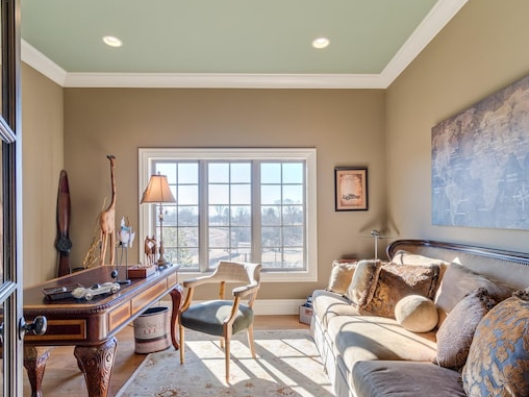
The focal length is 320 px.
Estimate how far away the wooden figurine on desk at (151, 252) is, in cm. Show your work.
Edges: (150, 237), (150, 264)
Physical size ≈ 24.3 cm
Apparent size = 264 − 237 = 27 px
Distance = focal length × physical size ÷ apparent size = 320 × 24.3 ÷ 27 = 288.0 cm
